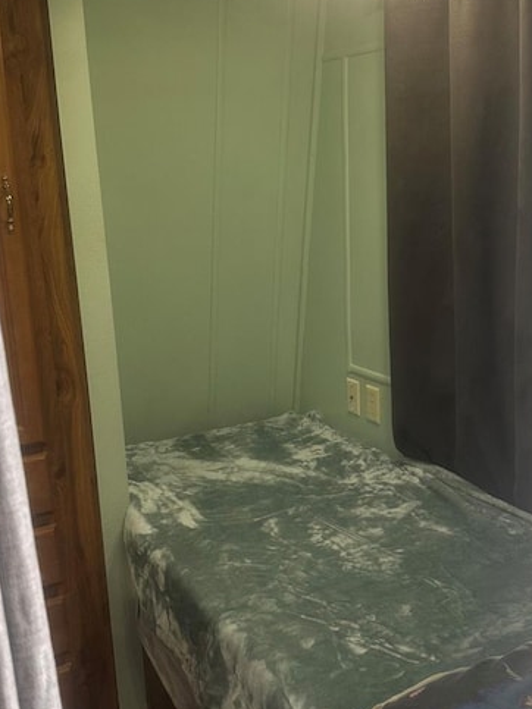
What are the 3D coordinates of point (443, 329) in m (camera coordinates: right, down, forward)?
(0.49, -0.07, 2.35)

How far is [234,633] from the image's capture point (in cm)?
182

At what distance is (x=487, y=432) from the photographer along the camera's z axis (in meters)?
2.21

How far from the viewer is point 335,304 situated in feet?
9.47

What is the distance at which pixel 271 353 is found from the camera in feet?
9.95

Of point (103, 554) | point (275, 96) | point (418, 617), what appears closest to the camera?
point (418, 617)

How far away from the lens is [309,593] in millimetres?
1942

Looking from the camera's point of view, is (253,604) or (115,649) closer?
(253,604)

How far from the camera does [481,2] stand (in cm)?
202

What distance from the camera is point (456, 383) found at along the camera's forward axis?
2308 millimetres

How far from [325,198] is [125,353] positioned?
83cm

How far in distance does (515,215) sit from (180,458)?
1282mm

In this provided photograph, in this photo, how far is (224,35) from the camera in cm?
266

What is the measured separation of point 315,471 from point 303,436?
0.30 meters

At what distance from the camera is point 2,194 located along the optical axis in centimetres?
206

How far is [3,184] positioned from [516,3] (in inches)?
49.8

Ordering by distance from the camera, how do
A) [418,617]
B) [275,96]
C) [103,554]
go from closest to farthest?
[418,617] → [103,554] → [275,96]

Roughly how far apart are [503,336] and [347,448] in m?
0.78

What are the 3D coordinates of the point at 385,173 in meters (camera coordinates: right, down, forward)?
(0.35, -0.53, 2.52)

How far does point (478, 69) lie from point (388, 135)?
371mm

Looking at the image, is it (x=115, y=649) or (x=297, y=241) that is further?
(x=297, y=241)

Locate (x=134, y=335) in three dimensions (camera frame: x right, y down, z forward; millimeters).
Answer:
(-414, -60, 2745)
